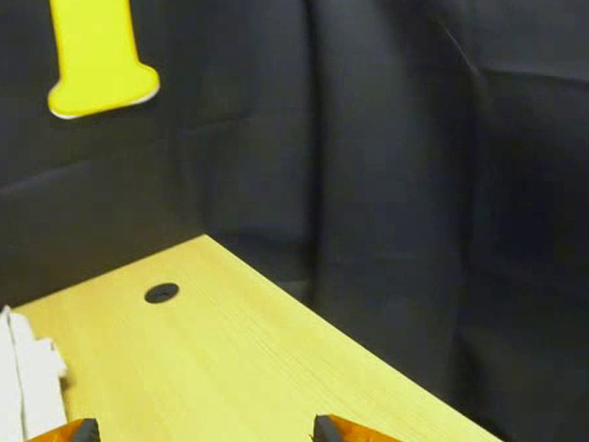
- closer to camera (the spot at [467, 167] vs the spot at [505, 59]): spot at [505, 59]
- the spot at [154, 71] depth (from camera) (millimetres): 563
- farther from viewpoint the spot at [242, 196] vs the spot at [185, 315]: spot at [242, 196]
